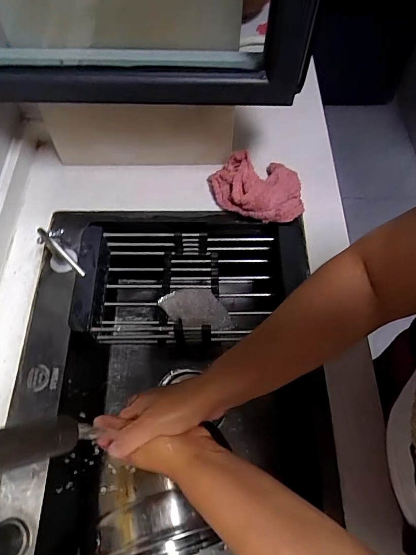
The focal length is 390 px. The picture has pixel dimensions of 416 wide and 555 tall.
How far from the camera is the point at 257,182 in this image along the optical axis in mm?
654

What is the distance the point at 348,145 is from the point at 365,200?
0.22 meters

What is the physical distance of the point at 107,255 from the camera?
0.71 meters

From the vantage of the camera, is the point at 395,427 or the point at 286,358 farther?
the point at 395,427

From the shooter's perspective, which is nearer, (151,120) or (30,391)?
(30,391)

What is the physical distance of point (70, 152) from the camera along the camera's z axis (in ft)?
2.34

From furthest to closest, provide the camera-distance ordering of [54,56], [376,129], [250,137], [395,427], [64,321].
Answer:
[376,129] > [250,137] > [64,321] > [54,56] > [395,427]

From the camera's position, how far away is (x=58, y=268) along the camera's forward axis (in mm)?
628

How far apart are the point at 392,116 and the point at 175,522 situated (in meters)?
1.60

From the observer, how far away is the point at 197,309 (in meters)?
0.68

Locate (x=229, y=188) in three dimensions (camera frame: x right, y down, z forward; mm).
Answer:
(37, -152, 667)

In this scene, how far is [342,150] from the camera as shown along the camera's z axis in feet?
4.85

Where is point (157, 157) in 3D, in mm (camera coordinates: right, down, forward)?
(-92, -219, 703)

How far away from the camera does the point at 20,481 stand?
1.581 ft

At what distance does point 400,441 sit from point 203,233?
425 millimetres

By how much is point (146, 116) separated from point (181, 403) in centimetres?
45.3

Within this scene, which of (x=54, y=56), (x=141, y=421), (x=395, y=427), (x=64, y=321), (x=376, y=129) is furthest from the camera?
(x=376, y=129)

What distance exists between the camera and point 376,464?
19.48 inches

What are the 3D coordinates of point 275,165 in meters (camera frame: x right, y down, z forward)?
(0.119, -0.197, 0.682)

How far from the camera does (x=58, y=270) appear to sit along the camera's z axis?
2.064 feet

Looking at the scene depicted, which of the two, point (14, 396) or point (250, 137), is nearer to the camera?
point (14, 396)

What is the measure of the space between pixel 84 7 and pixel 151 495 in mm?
918

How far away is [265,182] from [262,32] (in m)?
0.40
